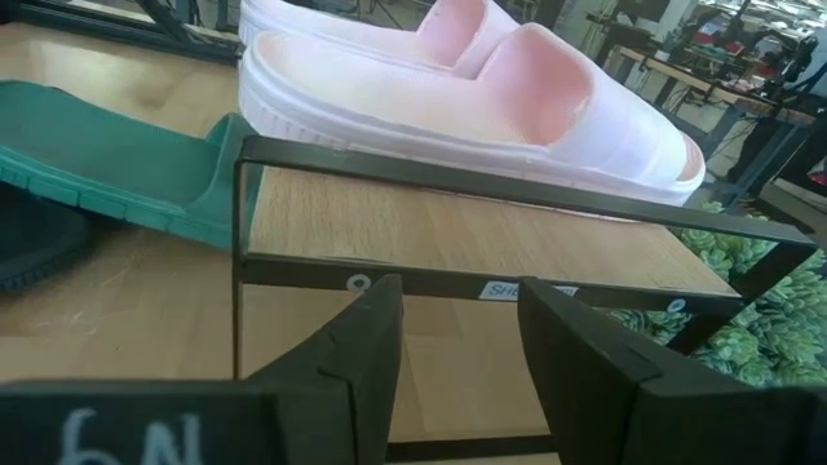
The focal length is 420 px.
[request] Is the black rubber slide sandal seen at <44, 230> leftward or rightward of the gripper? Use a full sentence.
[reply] The black rubber slide sandal seen at <44, 230> lies to the gripper's left.
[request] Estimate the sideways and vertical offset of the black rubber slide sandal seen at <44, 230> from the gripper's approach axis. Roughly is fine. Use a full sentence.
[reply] The in-plane displacement from the gripper axis to the black rubber slide sandal seen at <44, 230> amounts to 246 mm left and 37 mm down.
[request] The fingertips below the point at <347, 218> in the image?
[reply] Yes.
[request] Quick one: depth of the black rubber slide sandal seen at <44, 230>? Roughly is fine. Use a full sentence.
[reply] Looking through the camera, the black rubber slide sandal seen at <44, 230> is about 265 mm away.
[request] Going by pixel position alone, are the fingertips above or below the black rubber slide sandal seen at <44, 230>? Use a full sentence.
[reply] In the frame, the fingertips are below the black rubber slide sandal seen at <44, 230>.
